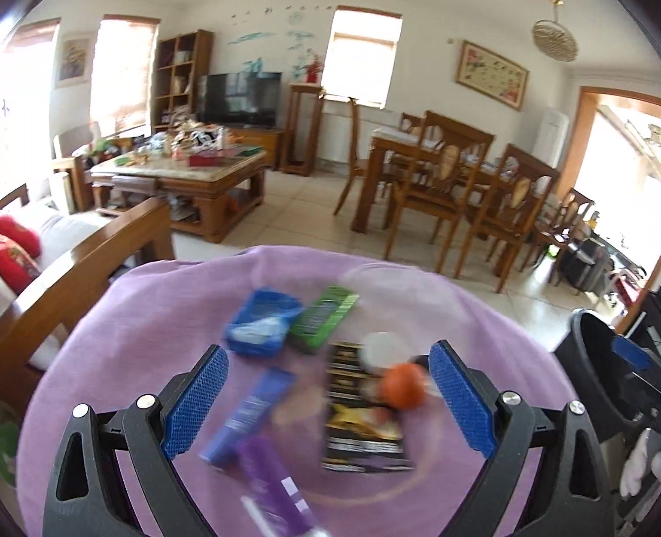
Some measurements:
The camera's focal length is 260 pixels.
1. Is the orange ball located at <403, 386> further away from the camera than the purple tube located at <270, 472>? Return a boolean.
True
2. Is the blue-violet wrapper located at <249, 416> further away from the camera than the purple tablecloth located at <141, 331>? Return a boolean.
False
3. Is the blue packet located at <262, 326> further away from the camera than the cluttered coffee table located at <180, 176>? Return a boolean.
False
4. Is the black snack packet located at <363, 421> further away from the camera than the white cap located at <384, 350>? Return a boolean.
False
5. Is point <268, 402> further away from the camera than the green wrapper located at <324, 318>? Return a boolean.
False
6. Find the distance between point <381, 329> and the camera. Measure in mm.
260
